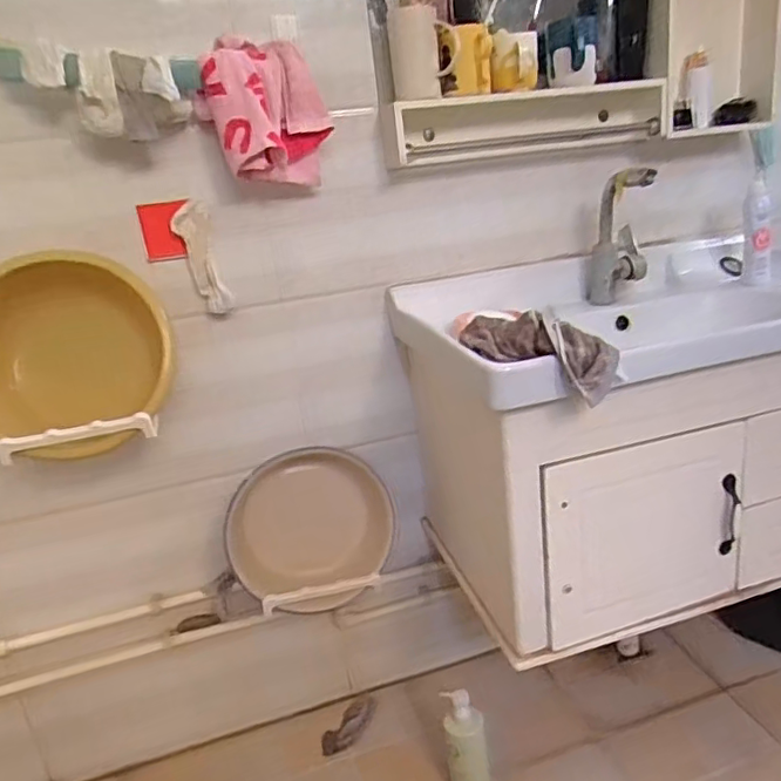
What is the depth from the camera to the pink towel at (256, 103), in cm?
99.4
